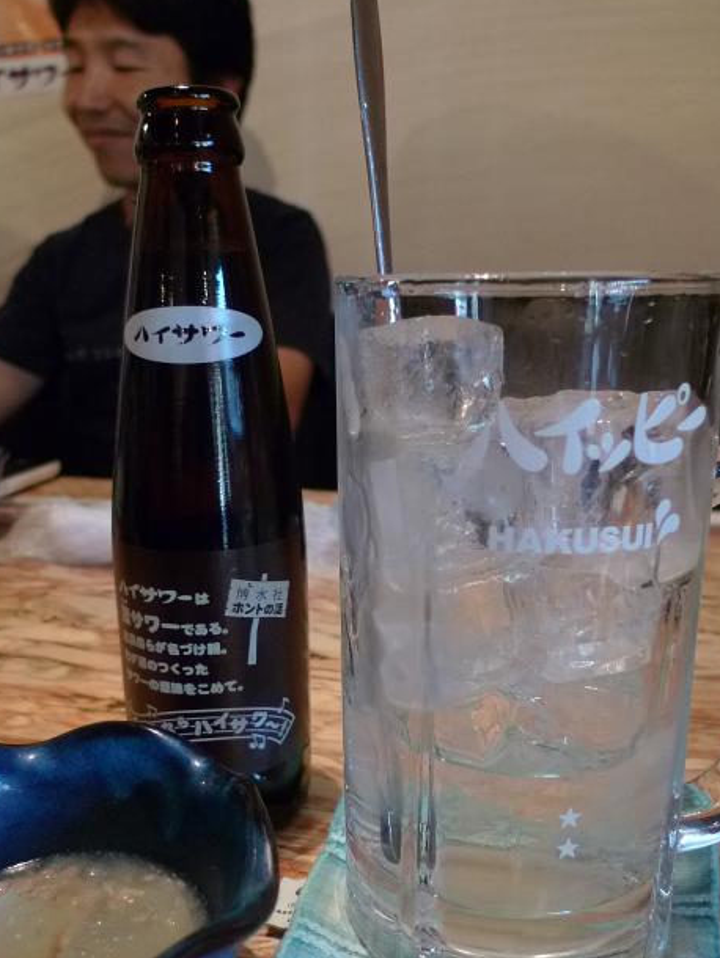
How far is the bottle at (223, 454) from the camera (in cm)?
25.0
